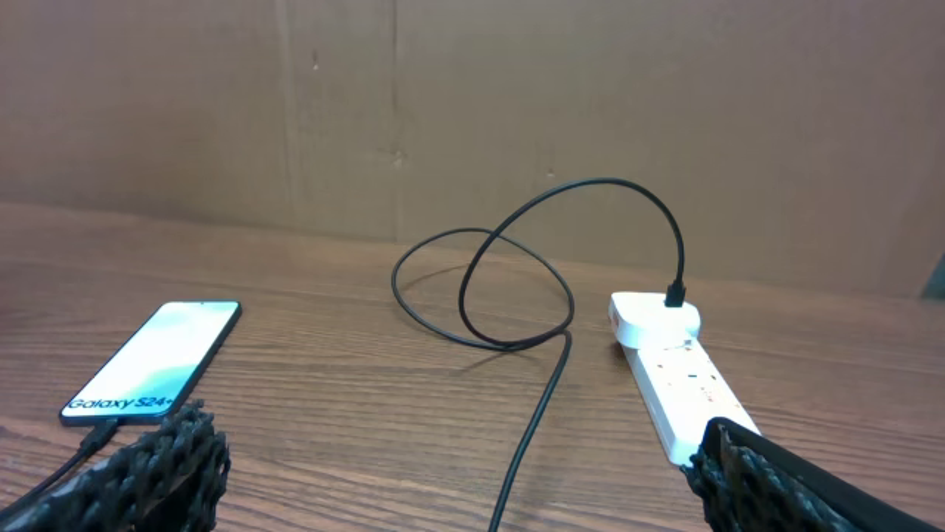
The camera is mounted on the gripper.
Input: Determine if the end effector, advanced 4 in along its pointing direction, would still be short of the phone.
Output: yes
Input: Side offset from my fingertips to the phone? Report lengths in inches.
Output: left by 9.8
